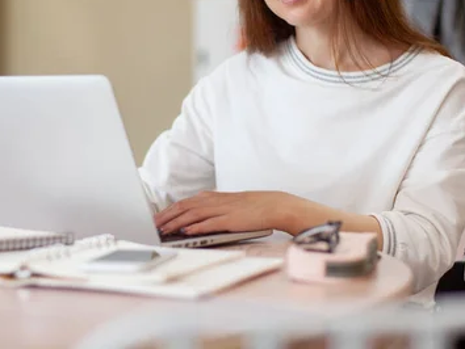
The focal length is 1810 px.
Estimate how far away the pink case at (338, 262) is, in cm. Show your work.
Opposite edges: (284, 268), (378, 250)
Actual span across the line of sight: about 10.8 cm
Apparent span = sqrt((378 - 284)^2 + (268 - 250)^2) = 96 px
Depth = focal length * actual span / apparent span = 1810 * 10.8 / 96 = 203.6 cm
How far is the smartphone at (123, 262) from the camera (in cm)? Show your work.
Opposite edges: (87, 261), (167, 261)
Actual span across the line of sight: about 9.2 cm
Apparent span = 167 - 87 = 80 px
Depth = focal length * actual span / apparent span = 1810 * 9.2 / 80 = 208.2 cm
